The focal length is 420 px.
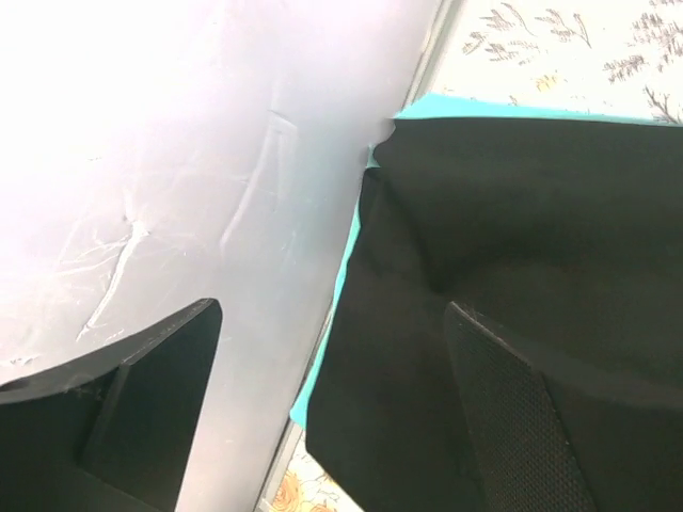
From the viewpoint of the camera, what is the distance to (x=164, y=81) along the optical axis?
0.584 feet

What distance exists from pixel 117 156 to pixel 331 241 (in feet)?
0.541

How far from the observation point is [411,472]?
226 millimetres

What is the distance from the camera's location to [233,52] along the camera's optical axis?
19.8 cm

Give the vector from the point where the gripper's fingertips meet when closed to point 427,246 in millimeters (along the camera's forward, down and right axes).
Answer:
(78, -25, 53)

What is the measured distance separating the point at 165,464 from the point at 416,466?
16.0cm

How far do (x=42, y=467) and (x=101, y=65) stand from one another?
149 mm

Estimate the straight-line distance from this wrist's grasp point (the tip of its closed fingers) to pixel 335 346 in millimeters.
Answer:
121

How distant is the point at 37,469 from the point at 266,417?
28.1 cm

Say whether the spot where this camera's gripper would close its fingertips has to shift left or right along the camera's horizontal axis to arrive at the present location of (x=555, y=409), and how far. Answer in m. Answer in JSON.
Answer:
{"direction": "right", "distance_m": 0.042}

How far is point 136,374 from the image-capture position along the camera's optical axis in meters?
0.090

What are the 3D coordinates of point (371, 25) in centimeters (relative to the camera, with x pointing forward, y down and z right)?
(26.3, -14.8, 2.5)

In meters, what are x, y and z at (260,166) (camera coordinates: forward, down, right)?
(0.235, -0.052, -0.040)

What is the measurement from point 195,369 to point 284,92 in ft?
0.533

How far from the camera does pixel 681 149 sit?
17.5 cm

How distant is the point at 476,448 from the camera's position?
0.119m

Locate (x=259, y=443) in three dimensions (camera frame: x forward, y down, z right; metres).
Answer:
(0.334, 0.147, -0.059)

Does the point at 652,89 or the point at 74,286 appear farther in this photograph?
the point at 652,89

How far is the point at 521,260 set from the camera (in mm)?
207

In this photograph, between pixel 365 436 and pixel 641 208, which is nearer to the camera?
pixel 641 208

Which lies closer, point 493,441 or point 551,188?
point 493,441

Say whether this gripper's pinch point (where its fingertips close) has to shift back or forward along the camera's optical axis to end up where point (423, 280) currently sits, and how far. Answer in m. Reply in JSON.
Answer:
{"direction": "forward", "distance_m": 0.084}

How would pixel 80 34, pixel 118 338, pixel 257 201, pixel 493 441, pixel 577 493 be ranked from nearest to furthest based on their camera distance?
pixel 577 493 → pixel 493 441 → pixel 80 34 → pixel 118 338 → pixel 257 201

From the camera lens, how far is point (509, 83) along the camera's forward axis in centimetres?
24.4

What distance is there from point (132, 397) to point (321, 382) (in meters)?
0.189

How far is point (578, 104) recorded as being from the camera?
0.222 metres

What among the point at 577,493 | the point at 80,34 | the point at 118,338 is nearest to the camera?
the point at 577,493
